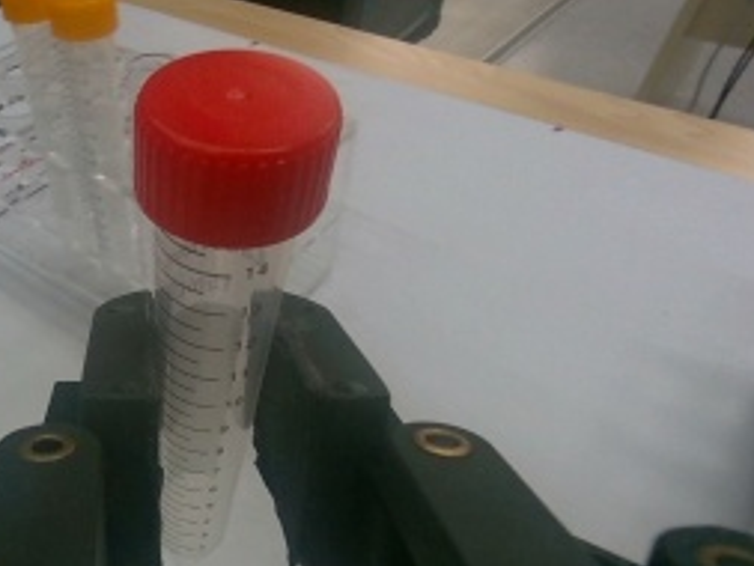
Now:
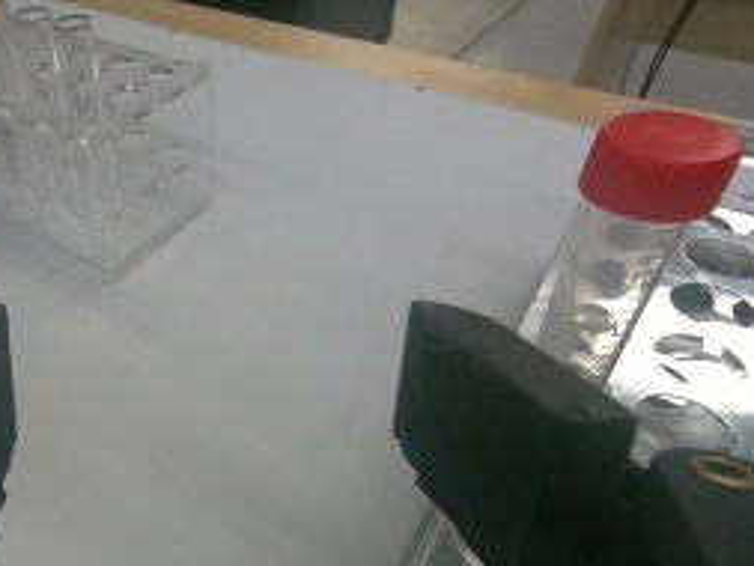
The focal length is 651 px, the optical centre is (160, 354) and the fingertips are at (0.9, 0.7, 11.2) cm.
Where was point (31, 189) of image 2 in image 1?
[118, 258]
